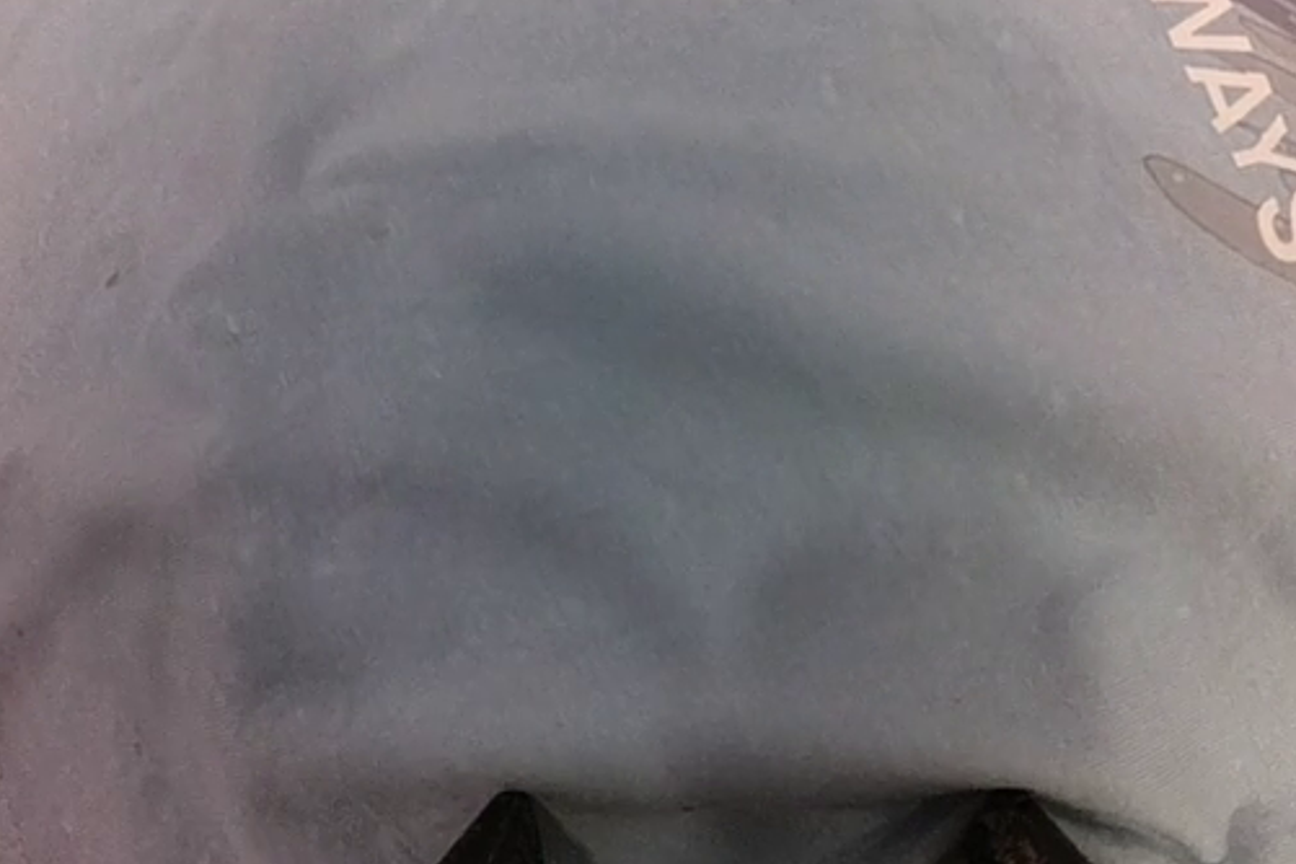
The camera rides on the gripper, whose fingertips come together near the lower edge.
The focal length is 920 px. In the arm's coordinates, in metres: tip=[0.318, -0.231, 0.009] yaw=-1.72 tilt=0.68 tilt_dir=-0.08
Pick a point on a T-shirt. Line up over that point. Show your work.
T-shirt: at (769, 306)
Where the gripper would land: (756, 831)
Offset right in the image ~ 0.003 m
Offset up in the image ~ 0.060 m
Image right, in the arm's axes = (cos(yaw), sin(yaw)) = (cos(-1.72), sin(-1.72)) = (-0.149, -0.989)
Image up, in the arm's axes = (-sin(yaw), cos(yaw)) = (0.989, -0.149)
Move = offset right * image right + offset up * image up = 0.003 * (-0.149, -0.989) + 0.060 * (0.989, -0.149) = (0.059, -0.012) m
Goal = tip + move = (0.318, -0.231) + (0.059, -0.012) = (0.377, -0.243) m
Distance to move = sqrt(0.059**2 + (-0.012)**2) = 0.060 m
Already lined up (within 0.02 m)? 0.060 >= 0.02, so no
